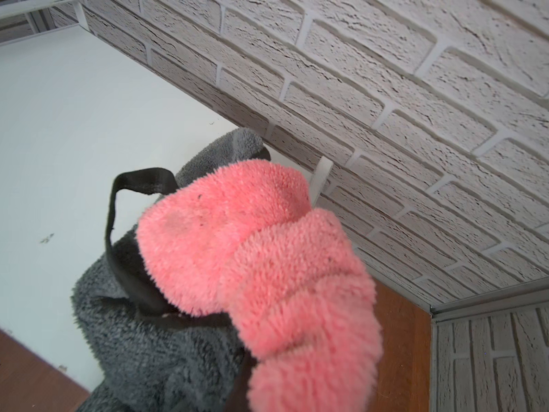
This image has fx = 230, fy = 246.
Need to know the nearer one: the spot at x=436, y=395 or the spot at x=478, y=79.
Of the spot at x=436, y=395 and the spot at x=478, y=79, the shallower in depth is the spot at x=478, y=79.
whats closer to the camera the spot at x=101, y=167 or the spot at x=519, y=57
Out of the spot at x=101, y=167 and the spot at x=519, y=57, closest to the camera is the spot at x=101, y=167.
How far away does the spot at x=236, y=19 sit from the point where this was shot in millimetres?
The picture puts the spot at x=236, y=19 at a depth of 359mm.
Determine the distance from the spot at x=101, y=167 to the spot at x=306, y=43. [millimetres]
A string stretched from the spot at x=101, y=167 to the spot at x=306, y=43 would measure 319mm.
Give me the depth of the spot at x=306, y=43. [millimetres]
The depth at the spot at x=306, y=43 is 345mm.
